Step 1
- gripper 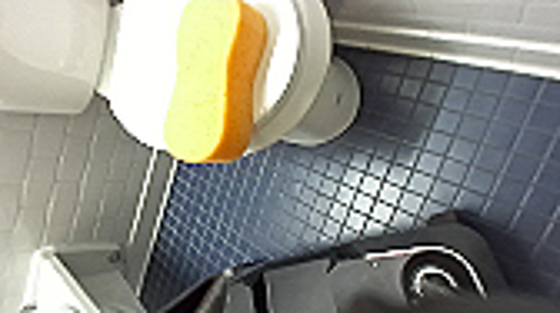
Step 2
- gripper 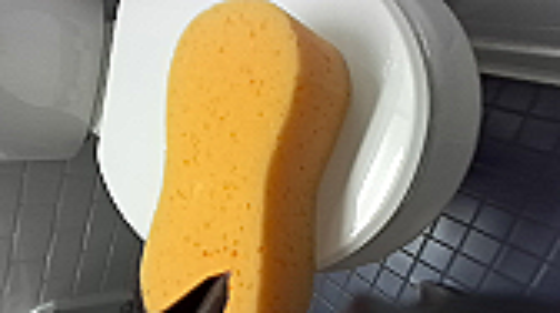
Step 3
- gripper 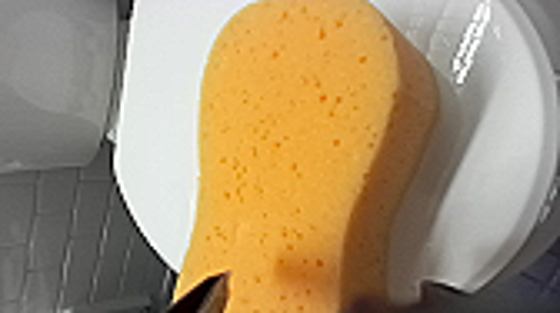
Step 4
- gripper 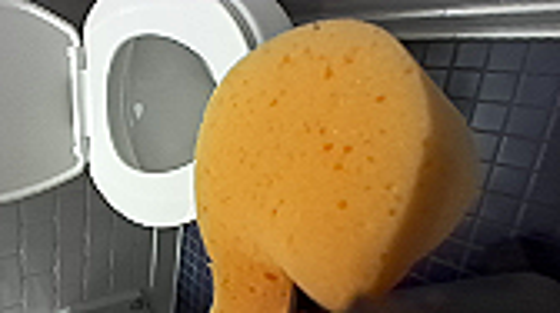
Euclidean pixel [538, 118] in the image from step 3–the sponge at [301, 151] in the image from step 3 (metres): 0.104
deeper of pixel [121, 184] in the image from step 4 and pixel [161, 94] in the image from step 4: pixel [161, 94] in the image from step 4
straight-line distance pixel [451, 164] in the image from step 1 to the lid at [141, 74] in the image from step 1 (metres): 0.720
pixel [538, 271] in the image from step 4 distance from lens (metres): 0.473
